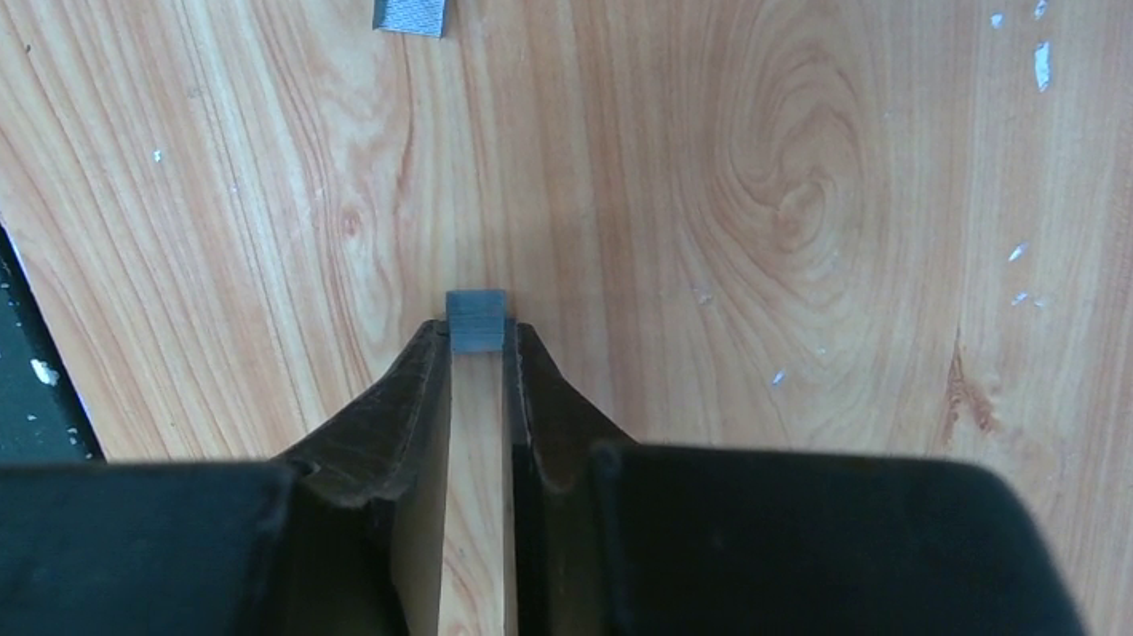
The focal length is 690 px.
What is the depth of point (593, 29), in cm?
12.8
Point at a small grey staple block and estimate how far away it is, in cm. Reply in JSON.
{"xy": [478, 312], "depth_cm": 14.9}
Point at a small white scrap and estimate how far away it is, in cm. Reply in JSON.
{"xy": [45, 371], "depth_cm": 15.7}
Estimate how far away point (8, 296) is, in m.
0.15
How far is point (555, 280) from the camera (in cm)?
14.7
